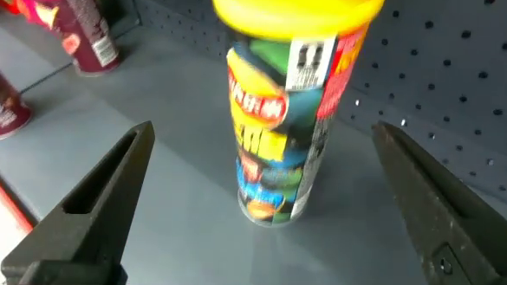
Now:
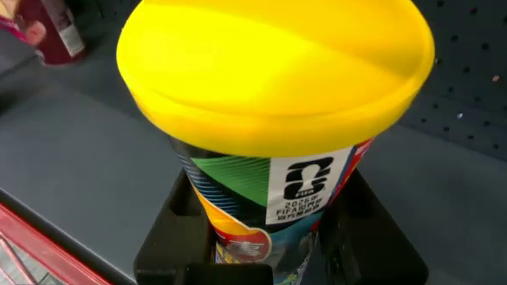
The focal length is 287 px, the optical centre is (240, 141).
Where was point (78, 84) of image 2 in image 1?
[106, 94]
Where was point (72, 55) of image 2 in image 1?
[103, 65]
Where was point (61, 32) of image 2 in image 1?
[93, 44]
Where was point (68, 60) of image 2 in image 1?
[101, 69]
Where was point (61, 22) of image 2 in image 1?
[94, 34]
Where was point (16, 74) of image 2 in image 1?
[53, 80]
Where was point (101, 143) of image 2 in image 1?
hidden
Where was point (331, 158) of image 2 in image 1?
on the gripper
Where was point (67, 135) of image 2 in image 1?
[87, 148]
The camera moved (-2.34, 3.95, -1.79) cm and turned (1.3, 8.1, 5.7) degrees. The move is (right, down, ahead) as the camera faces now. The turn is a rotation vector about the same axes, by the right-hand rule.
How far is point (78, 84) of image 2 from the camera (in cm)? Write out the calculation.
Same point in image 1: (106, 94)
Lens distortion: small
Without the rotation = (106, 94) rotated by (-1.3, -8.1, -5.7) degrees = (49, 114)
Parallax in y = 114 - 84 = 30 px
Pixels from centre = 114 - 141 = -27 px
Depth = (focal length * move down - pixels from centre * move ahead) / parallax = (287 * 3.95 - (-27) * (-1.79)) / 30 = (1133.65 - 48.33) / 30 = 1085.32 / 30 = 36.2 cm
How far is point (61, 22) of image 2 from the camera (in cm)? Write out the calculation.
Same point in image 1: (94, 34)
Lens distortion: small
Without the rotation = (94, 34) rotated by (-1.3, -8.1, -5.7) degrees = (29, 50)
Parallax in x = 29 - 61 = -32 px
Pixels from centre = 29 - 240 = -211 px
Depth = (focal length * move right - pixels from centre * move ahead) / parallax = (287 * (-2.34) - (-211) * (-1.79)) / (-32) = (-671.58 - 377.69) / (-32) = -1049.27 / (-32) = 32.8 cm
